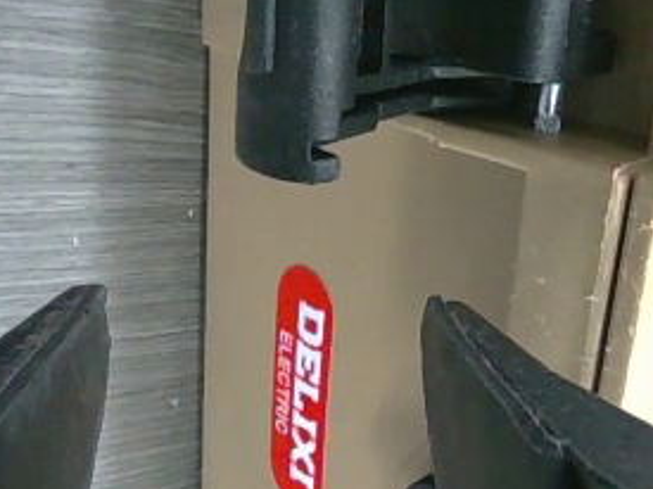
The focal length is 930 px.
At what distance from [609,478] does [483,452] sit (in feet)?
0.101

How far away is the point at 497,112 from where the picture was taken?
184 mm

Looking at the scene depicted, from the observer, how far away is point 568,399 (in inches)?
3.99

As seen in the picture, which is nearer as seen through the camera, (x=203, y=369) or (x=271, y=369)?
(x=271, y=369)

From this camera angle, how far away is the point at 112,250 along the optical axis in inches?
11.69

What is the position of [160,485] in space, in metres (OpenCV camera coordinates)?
(-0.061, 0.088, 0.341)

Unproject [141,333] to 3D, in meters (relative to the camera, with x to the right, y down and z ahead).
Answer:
(-0.063, 0.030, 0.315)

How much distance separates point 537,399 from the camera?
0.101 metres

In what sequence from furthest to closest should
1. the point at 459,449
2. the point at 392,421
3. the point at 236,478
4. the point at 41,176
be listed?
1. the point at 236,478
2. the point at 41,176
3. the point at 392,421
4. the point at 459,449

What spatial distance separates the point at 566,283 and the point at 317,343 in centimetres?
10.8

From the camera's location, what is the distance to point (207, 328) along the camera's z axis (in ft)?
1.045

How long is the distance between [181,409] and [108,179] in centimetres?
9.5

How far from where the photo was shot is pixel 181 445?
0.343 metres

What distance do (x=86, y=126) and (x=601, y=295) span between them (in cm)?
17.0

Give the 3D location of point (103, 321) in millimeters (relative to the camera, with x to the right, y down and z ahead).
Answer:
(-36, 12, 148)

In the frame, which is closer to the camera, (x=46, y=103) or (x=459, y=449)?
(x=459, y=449)

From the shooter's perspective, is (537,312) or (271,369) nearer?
(537,312)

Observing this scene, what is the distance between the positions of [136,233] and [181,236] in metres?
0.018

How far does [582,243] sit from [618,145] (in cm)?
1.9

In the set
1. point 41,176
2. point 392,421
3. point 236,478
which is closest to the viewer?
point 392,421

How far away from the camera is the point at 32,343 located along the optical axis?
11.6 centimetres

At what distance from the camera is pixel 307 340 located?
0.883ft

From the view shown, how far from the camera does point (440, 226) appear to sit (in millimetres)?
216
